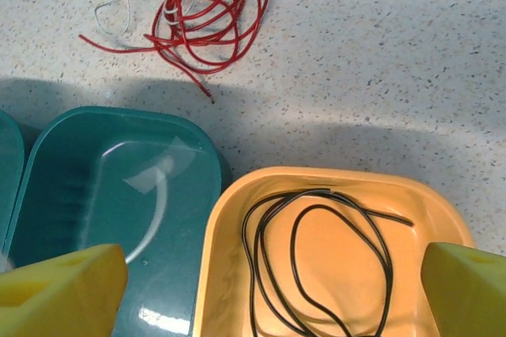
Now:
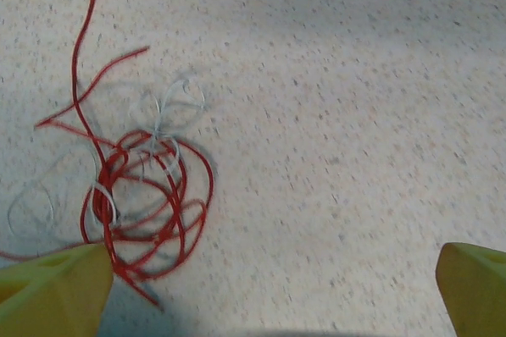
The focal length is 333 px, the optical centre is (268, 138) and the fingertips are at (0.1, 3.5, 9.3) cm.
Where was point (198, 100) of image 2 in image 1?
out of view
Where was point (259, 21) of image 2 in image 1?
out of view
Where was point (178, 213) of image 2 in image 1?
[235, 22]
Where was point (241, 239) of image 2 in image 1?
[288, 44]
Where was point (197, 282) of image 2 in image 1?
[246, 80]
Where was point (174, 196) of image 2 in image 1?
[233, 8]
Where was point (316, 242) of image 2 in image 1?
[357, 47]
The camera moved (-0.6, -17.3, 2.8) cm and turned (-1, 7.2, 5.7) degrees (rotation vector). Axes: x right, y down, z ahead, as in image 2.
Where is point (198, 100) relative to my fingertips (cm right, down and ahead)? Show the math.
In image 1: out of view, so can't triangulate
Estimated depth: about 29.3 cm
Right of the camera = (x - centre x) * depth / focal length = (198 - 268) * 29.3 / 333 = -6.2 cm
Down from the camera = (y - centre y) * depth / focal length = (100 - 138) * 29.3 / 333 = -3.3 cm
Offset = (right, down, depth) - fingertips = (-6.2, -3.3, 29.3) - (0.1, 3.5, 9.3) = (-6.3, -6.8, 20.0) cm
Would closing now pinch that exact spot? no
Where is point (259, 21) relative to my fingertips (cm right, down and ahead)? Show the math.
In image 1: out of view, so can't triangulate
Estimated depth: about 29.7 cm
Right of the camera = (x - centre x) * depth / focal length = (259 - 268) * 29.7 / 333 = -0.8 cm
Down from the camera = (y - centre y) * depth / focal length = (21 - 138) * 29.7 / 333 = -10.4 cm
Offset = (right, down, depth) - fingertips = (-0.8, -10.4, 29.7) - (0.1, 3.5, 9.3) = (-0.9, -13.9, 20.4) cm
Would closing now pinch that exact spot? no
